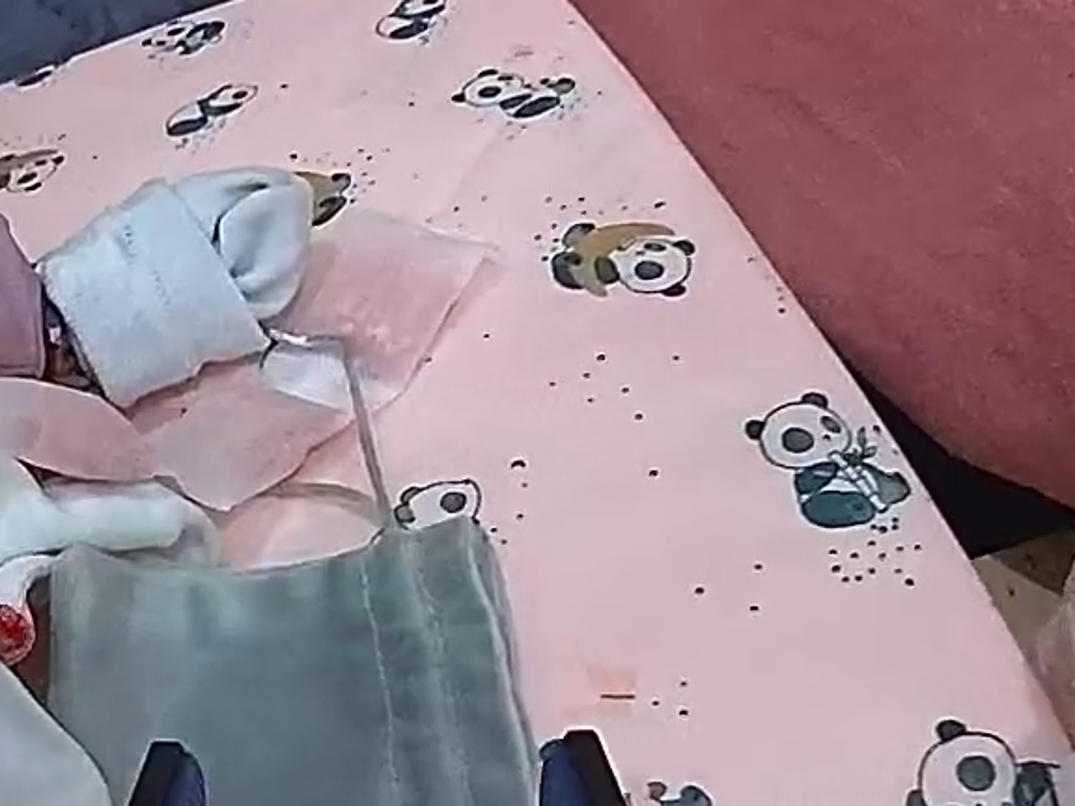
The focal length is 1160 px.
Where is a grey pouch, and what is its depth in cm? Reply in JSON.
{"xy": [346, 715], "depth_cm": 20.7}
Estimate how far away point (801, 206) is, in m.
0.441
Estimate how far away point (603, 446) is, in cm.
24.0
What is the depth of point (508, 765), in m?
0.187
